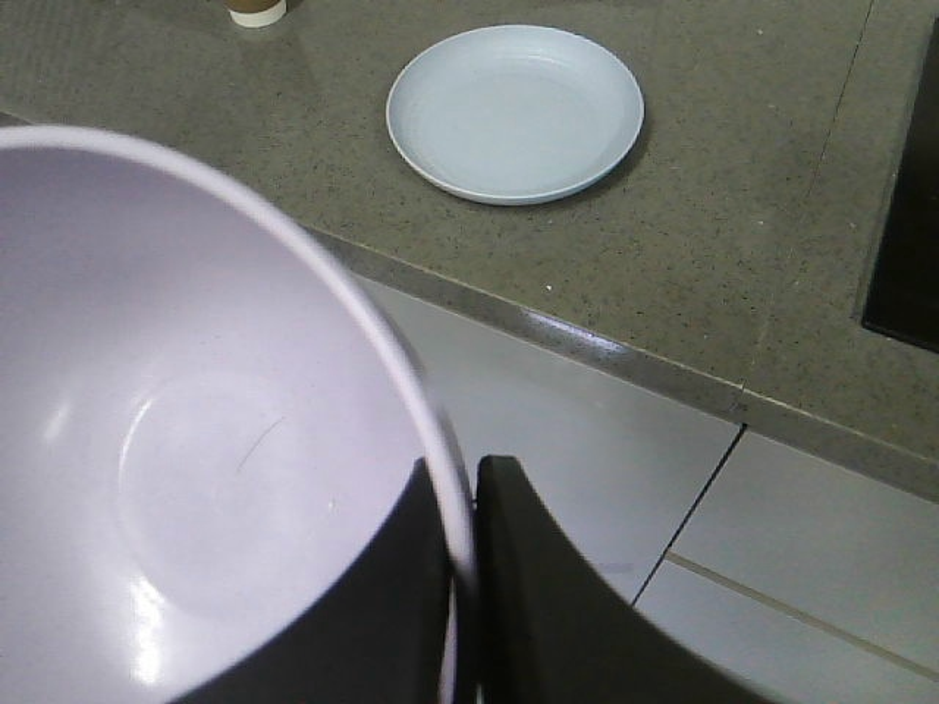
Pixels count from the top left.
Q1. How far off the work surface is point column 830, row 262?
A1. 0.0 centimeters.

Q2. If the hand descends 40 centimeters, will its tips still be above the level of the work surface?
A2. No.

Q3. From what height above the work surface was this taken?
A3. 45.0 centimeters.

